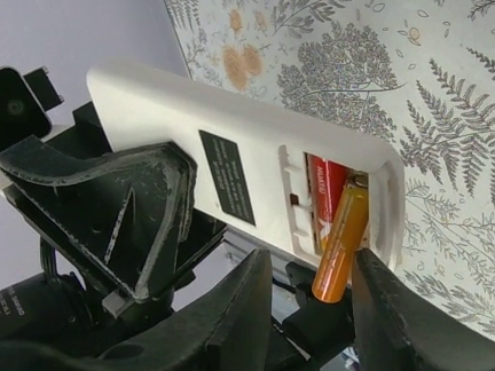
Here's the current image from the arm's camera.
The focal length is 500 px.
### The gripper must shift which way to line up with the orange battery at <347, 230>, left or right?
right

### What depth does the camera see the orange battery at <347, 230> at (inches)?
~5.7 in

